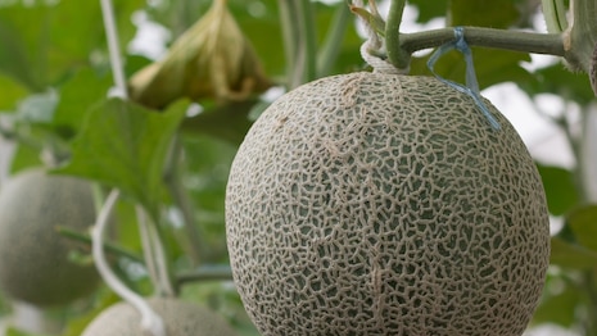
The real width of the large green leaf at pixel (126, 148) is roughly 9.0 cm.
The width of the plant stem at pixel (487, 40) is 0.9 cm.
